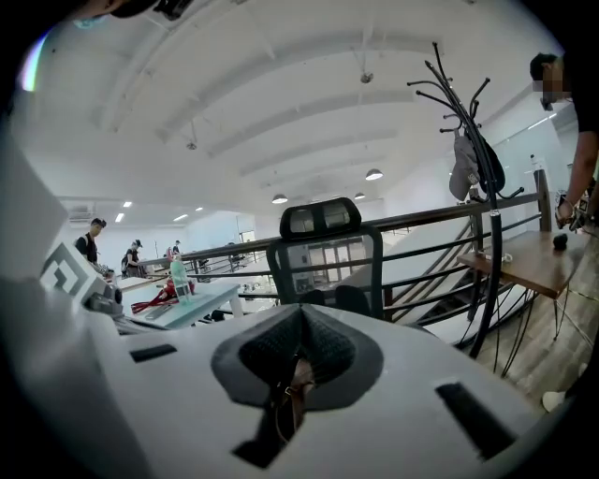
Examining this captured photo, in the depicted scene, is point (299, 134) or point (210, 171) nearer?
point (299, 134)

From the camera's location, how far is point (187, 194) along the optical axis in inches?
150.72

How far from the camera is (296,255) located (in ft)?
2.045

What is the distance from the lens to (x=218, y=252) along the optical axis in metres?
1.051

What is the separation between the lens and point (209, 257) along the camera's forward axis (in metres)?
1.115

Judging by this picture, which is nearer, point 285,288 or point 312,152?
point 285,288

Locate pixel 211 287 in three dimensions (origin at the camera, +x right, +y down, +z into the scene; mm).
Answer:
(-600, 354, 843)

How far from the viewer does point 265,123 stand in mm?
2725

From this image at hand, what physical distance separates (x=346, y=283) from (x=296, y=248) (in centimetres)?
26.6

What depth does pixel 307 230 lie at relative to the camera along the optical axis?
25.04 inches

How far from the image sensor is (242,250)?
971 millimetres

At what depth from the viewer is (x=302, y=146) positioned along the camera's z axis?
3728mm

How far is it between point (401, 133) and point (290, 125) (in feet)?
9.962

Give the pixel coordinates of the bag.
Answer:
(352, 363)

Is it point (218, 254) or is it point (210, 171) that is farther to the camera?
point (210, 171)

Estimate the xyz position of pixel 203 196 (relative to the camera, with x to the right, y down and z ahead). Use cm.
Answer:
(-333.7, -135.8, 425.8)

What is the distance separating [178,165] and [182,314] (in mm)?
4187

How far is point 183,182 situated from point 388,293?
5.799 metres
